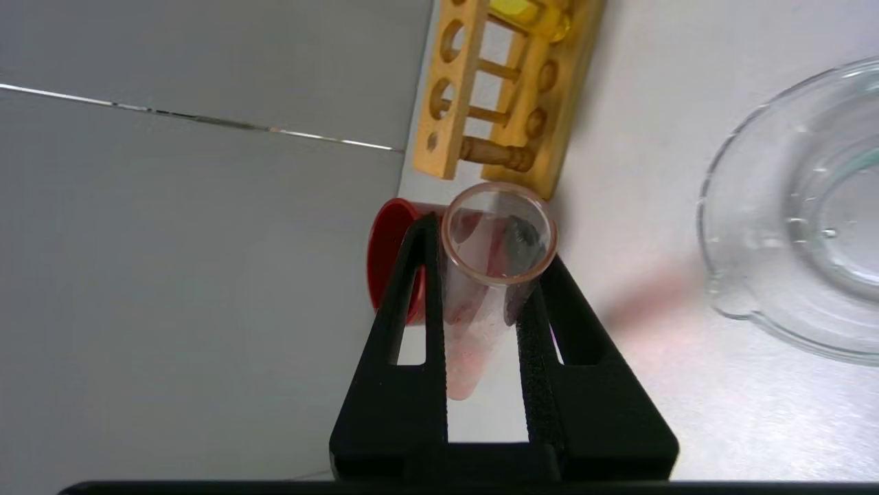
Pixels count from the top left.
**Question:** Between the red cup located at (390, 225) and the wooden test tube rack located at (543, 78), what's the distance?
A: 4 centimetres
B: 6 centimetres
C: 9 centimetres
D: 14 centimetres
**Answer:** D

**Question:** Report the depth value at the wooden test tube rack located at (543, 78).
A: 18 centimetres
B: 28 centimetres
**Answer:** B

